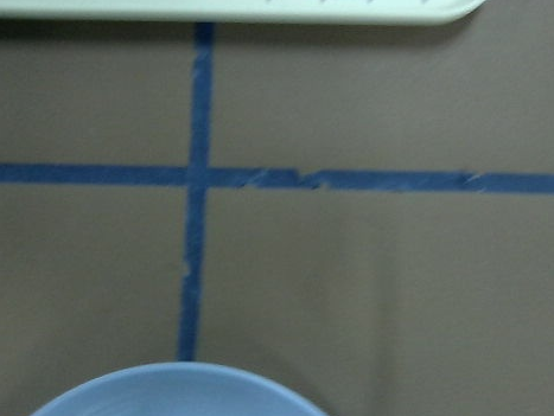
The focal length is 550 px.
The spot at (45,174) is at a depth of 28 cm.
The distance between the lens and the spot at (173,353) is 27 cm.
The distance from the spot at (173,353) to the spot at (20,226) is 10 cm.
Straight-line distance, the spot at (16,362) to the spot at (440,394): 21 cm.
Looking through the camera, the spot at (114,11) is about 29 cm away.
